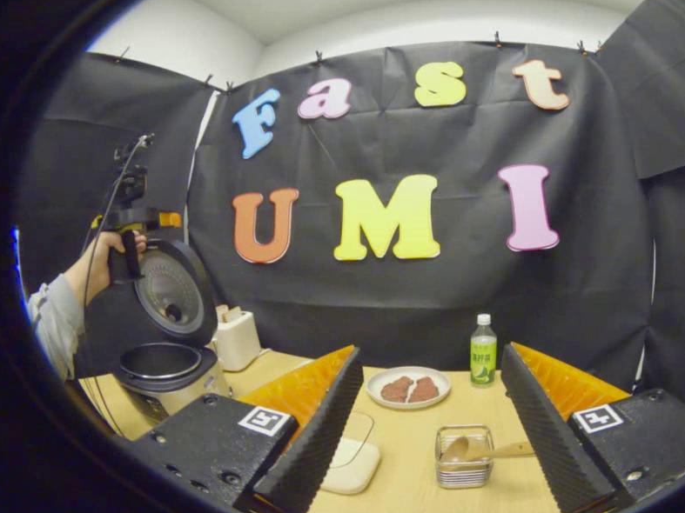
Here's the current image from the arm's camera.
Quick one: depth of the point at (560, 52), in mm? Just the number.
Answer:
617
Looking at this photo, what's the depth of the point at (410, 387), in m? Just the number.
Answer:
0.618
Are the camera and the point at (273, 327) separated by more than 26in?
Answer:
yes
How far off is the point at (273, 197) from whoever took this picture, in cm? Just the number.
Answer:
106.9
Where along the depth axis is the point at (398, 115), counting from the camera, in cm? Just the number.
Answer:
92.2
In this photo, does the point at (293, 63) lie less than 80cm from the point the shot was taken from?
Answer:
no
